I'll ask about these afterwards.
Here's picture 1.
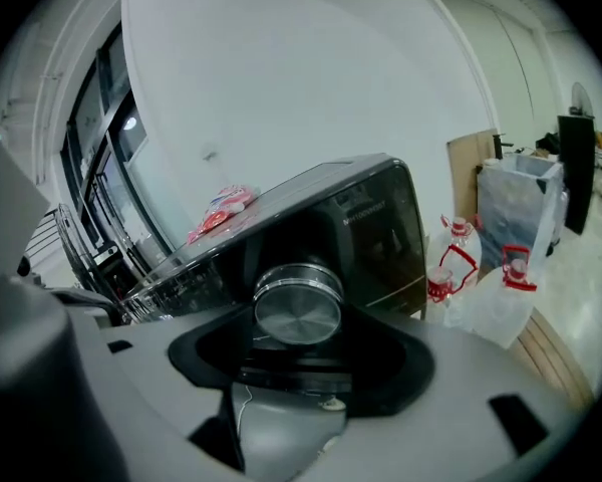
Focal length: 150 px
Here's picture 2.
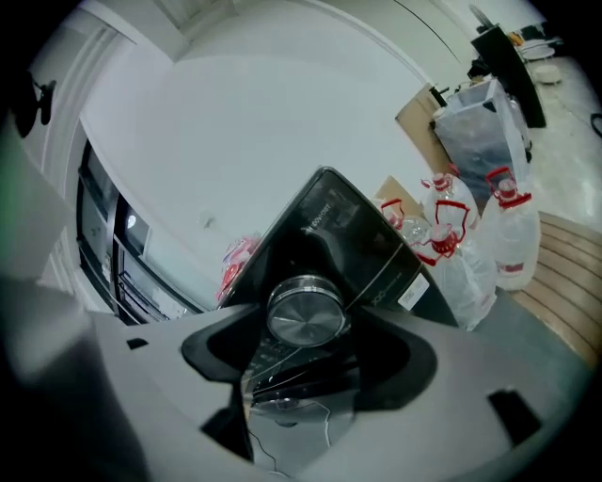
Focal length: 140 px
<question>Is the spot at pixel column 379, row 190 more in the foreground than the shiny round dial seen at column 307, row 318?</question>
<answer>no</answer>
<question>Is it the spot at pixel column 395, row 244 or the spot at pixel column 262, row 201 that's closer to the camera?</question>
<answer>spot at pixel column 395, row 244</answer>
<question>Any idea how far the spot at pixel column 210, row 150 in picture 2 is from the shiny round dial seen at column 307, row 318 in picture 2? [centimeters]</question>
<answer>103.0</answer>
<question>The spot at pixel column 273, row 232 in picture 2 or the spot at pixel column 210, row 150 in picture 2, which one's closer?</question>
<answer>spot at pixel column 273, row 232 in picture 2</answer>
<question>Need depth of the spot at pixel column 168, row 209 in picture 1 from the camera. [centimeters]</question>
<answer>114.5</answer>
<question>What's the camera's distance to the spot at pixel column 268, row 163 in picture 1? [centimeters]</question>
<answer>75.1</answer>
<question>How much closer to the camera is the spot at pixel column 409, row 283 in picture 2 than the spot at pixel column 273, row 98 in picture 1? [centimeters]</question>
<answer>46.0</answer>
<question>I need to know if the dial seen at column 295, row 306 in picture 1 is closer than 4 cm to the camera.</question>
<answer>no</answer>
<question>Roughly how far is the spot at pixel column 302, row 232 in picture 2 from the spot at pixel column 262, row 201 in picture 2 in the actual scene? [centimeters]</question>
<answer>79.8</answer>
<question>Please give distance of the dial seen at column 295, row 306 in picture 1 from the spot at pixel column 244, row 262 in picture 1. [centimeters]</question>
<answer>4.4</answer>
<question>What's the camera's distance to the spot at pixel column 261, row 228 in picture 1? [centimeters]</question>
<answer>9.0</answer>
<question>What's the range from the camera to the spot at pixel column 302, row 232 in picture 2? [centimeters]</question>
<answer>10.4</answer>
